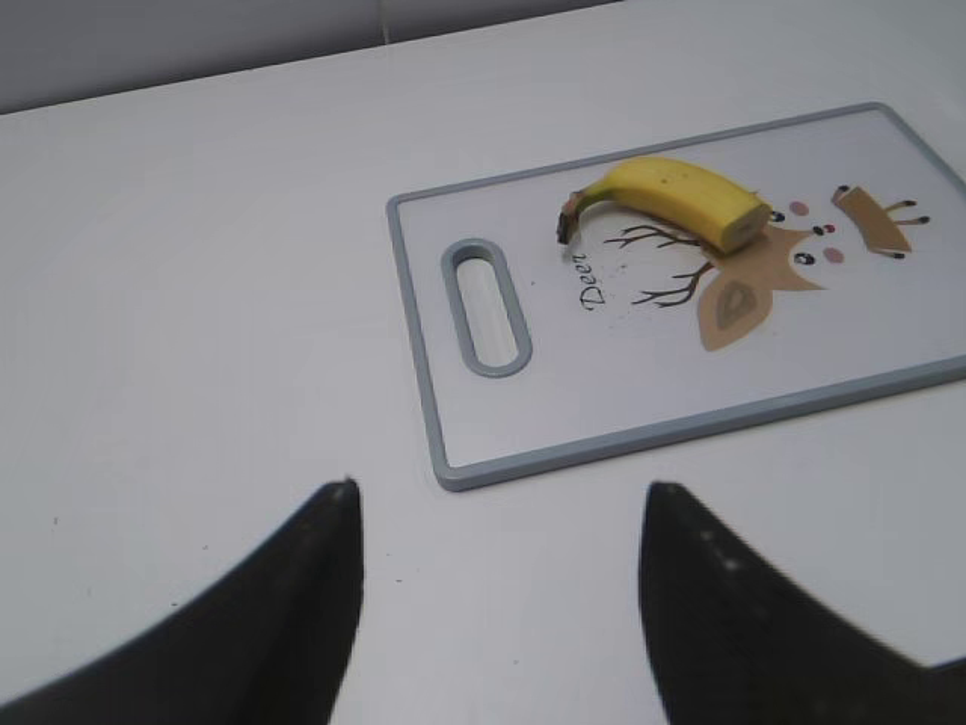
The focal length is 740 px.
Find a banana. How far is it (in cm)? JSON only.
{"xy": [692, 197], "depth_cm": 44.7}
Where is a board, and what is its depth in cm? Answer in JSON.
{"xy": [847, 316], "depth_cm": 41.6}
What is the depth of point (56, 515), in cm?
38.2
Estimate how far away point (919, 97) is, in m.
0.540
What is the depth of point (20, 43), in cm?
60.5
